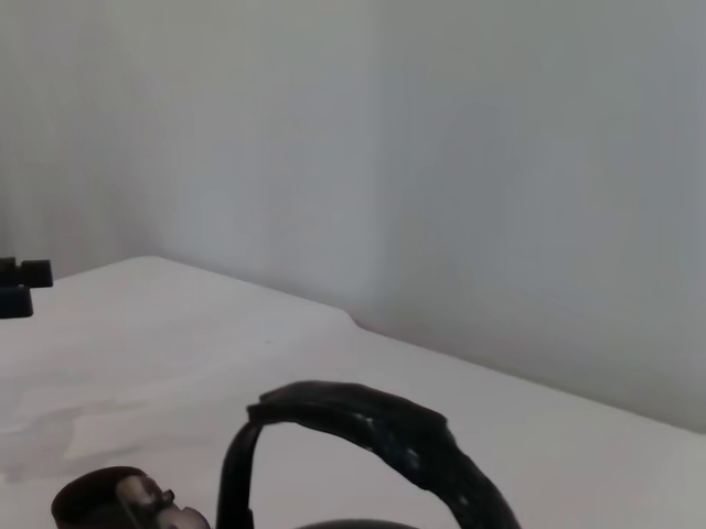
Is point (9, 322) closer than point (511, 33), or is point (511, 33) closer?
point (511, 33)

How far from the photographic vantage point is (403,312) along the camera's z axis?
2.166 ft

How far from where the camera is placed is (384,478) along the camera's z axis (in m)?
0.42

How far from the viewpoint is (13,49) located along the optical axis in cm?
109.9

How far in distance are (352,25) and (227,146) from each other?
0.25 m

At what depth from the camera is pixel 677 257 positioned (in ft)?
1.52

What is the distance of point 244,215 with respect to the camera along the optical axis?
799 mm

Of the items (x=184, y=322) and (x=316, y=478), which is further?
(x=184, y=322)

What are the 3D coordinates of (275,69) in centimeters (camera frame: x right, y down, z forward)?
(-8.7, -20.0, 68.1)

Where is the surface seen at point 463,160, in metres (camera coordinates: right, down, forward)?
(0.086, -0.088, 0.557)

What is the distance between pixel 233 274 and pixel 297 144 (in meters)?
0.23

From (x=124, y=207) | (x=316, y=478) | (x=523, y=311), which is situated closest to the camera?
(x=316, y=478)

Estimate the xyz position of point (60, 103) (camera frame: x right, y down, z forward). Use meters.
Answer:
(-0.464, -0.252, 1.042)

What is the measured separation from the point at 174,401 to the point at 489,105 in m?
0.34

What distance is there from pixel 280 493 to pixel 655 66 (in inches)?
14.20

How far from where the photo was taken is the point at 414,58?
56.1 centimetres

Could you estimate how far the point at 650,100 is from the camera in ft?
1.46

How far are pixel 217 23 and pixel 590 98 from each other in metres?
0.43

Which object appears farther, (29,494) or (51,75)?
(51,75)

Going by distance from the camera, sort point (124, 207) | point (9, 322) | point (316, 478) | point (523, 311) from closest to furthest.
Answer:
point (316, 478) < point (523, 311) < point (9, 322) < point (124, 207)

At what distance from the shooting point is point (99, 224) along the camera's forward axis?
1.08 metres

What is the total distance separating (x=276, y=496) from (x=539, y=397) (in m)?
0.22

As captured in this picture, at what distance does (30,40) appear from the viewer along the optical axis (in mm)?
1047
